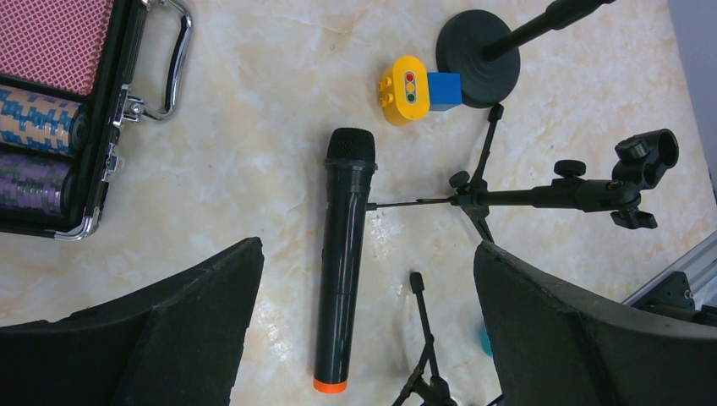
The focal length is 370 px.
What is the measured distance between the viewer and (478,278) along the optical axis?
14.1cm

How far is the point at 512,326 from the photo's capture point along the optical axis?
10.8 cm

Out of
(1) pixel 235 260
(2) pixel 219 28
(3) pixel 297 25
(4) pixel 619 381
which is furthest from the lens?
(3) pixel 297 25

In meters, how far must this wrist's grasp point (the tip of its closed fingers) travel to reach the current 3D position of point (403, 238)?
0.25

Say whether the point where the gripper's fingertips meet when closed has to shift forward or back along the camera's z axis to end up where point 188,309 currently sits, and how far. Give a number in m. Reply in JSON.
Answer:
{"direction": "back", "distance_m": 0.059}

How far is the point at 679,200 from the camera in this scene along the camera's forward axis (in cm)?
56.7

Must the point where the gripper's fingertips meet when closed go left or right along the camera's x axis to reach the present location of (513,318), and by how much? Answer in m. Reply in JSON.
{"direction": "right", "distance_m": 0.044}

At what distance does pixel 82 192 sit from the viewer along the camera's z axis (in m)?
0.25

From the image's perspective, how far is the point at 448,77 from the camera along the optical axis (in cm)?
37.3

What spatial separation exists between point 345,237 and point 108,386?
265 millimetres

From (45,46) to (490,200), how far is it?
0.38 metres

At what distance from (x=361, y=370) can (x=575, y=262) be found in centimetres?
31.9

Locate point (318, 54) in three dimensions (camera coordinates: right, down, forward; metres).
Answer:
(-0.045, -0.145, 0.357)

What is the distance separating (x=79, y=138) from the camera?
0.26 m

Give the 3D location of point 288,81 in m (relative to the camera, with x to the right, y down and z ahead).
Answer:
(-0.072, -0.115, 0.346)

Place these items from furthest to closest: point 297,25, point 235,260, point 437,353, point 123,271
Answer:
point 437,353 → point 297,25 → point 123,271 → point 235,260

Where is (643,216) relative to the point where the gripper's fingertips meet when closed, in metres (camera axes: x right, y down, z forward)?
(0.183, -0.011, 0.089)

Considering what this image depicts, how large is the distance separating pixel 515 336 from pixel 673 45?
0.69 metres

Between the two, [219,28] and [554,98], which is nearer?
[219,28]

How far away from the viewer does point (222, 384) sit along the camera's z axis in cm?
11.1

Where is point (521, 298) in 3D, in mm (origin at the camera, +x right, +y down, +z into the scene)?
(44, 27, 102)

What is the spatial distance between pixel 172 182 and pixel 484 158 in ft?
1.02

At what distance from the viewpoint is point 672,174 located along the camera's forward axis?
56.1 cm

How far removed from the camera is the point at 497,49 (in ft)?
1.27

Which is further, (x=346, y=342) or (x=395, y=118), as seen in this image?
(x=395, y=118)

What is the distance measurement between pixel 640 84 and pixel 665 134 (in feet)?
1.20

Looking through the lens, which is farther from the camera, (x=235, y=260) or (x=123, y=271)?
(x=123, y=271)
